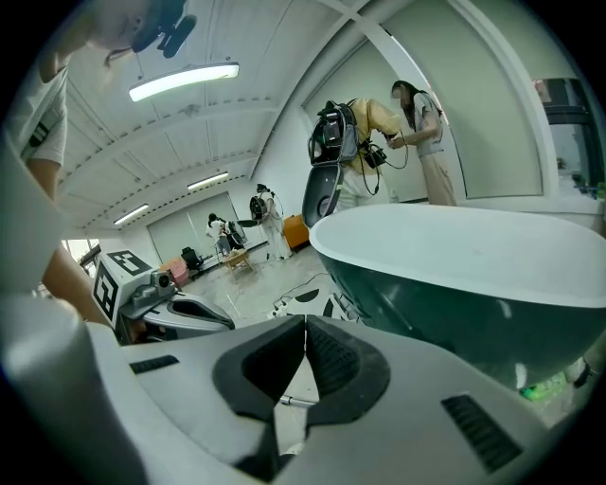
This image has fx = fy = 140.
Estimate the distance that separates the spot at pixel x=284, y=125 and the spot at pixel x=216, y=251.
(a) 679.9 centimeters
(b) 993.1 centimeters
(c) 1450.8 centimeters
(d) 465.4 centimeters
(d)
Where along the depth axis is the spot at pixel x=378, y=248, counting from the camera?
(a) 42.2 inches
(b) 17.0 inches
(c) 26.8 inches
(c)
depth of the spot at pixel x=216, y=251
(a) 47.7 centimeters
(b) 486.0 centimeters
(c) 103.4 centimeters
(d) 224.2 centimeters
(b)
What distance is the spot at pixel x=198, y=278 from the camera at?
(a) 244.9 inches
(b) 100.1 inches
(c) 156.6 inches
(c)
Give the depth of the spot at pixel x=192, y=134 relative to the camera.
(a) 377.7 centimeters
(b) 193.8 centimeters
(b)
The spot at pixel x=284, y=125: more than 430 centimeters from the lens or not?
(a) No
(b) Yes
(a)
